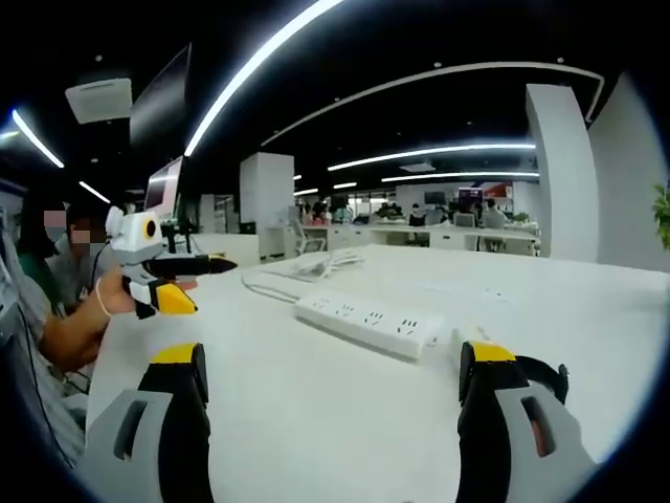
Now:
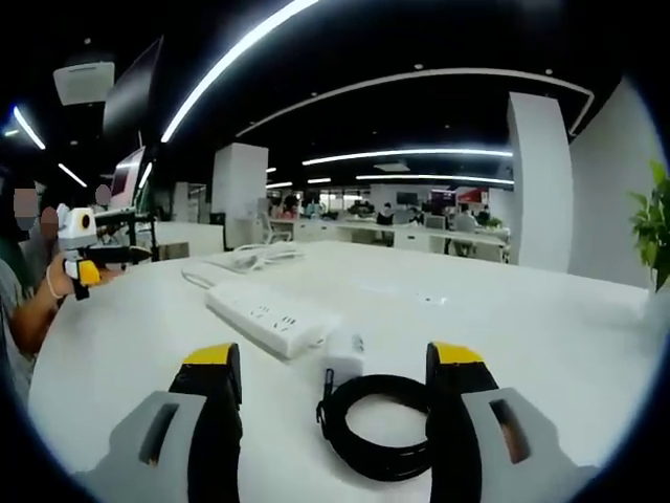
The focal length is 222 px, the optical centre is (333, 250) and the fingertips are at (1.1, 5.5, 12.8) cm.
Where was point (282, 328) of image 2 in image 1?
[407, 331]
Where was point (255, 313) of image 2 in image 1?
[370, 321]
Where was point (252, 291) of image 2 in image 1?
[341, 299]
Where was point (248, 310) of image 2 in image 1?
[361, 318]
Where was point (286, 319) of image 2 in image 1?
[406, 322]
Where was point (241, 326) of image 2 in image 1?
[351, 335]
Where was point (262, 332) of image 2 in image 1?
[383, 339]
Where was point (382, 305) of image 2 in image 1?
[464, 303]
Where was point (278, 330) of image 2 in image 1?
[404, 334]
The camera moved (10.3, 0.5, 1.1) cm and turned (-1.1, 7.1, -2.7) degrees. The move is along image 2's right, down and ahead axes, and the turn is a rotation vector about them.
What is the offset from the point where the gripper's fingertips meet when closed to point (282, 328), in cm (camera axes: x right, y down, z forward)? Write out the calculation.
Match in image 1: (407, 331)
Lens distortion: too large to triangulate
Depth ≈ 22.4 cm
Right of the camera ≈ -5.6 cm
Down from the camera ≈ 8.4 cm
From the fingertips = (right, down, depth) - fingertips = (-5.6, 8.4, 22.4) - (1.1, 5.5, 12.8) = (-6.7, 2.9, 9.6) cm
Between the fingers? no
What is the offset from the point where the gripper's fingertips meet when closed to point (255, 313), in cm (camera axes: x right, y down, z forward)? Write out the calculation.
Match in image 1: (370, 321)
Lens distortion: too large to triangulate
Depth ≈ 25.2 cm
Right of the camera ≈ -9.5 cm
Down from the camera ≈ 7.7 cm
From the fingertips = (right, down, depth) - fingertips = (-9.5, 7.7, 25.2) - (1.1, 5.5, 12.8) = (-10.6, 2.2, 12.4) cm
Between the fingers? no
